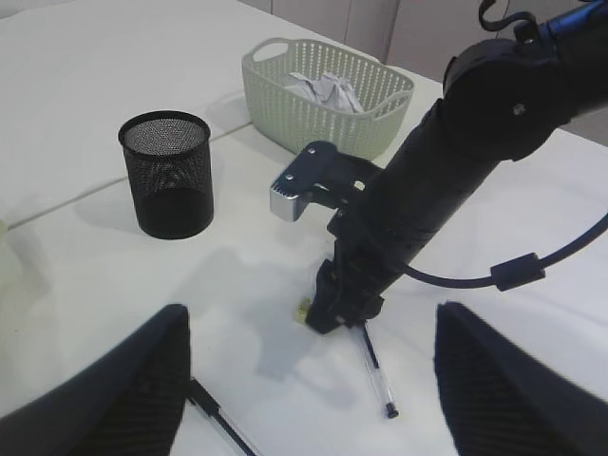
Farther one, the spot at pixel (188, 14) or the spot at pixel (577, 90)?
Comparing how far the spot at pixel (188, 14) and the spot at pixel (577, 90) are from the camera, the farther is the spot at pixel (188, 14).

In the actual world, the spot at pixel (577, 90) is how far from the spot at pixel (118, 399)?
In the real scene, the spot at pixel (577, 90) and the spot at pixel (118, 399) are separated by 9.9 inches, point to point.

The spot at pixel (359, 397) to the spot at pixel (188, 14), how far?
The spot at pixel (359, 397) and the spot at pixel (188, 14) sit about 34.7 inches from each other.

